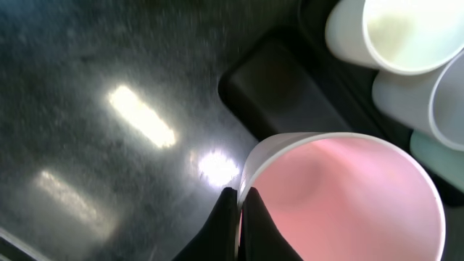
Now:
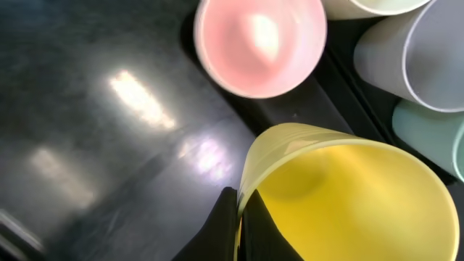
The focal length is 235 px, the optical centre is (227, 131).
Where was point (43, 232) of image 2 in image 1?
out of view
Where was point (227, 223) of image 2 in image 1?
on the gripper
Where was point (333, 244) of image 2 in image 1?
out of view
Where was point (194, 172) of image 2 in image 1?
hidden
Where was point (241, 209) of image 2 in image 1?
on the gripper
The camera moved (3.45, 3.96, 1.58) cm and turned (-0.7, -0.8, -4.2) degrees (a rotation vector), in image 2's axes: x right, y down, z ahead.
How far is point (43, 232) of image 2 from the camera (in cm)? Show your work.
Match in image 1: out of view, so can't triangulate
Estimated depth ≈ 27.0 cm
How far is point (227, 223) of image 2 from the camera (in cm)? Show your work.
Match in image 1: it moves with the camera, so can't triangulate
Estimated depth ≈ 7.3 cm
